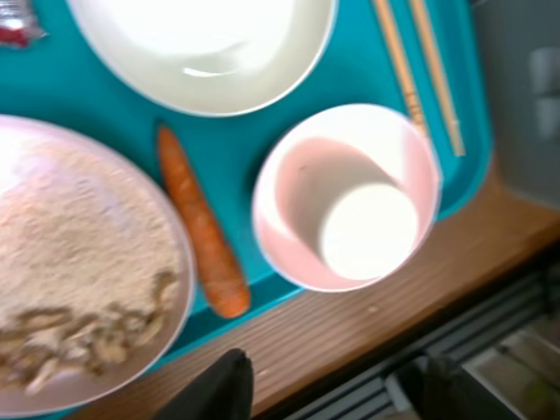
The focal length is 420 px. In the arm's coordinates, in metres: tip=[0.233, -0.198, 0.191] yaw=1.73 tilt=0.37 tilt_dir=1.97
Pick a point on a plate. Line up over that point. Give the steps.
Plate: pixel (44, 248)
Going straight down, the gripper lands at: (230, 171)
Gap right in the image ≈ -0.109 m
Gap up in the image ≈ -0.035 m
Image right, in the arm's axes = (cos(yaw), sin(yaw)) = (cos(1.73), sin(1.73)) = (-0.159, 0.987)
Image up, in the arm's axes = (-sin(yaw), cos(yaw)) = (-0.987, -0.159)
Move = gap right × image right + gap up × image up = -0.109 × (-0.159, 0.987) + (-0.035) × (-0.987, -0.159) = (0.052, -0.102) m
Goal = tip + move = (0.233, -0.198) + (0.052, -0.102) = (0.285, -0.300) m
Length of the move = √(0.052² + (-0.102)²) = 0.114 m
Lined up to begin with (within 0.02 m)? 0.114 ≥ 0.02, so no
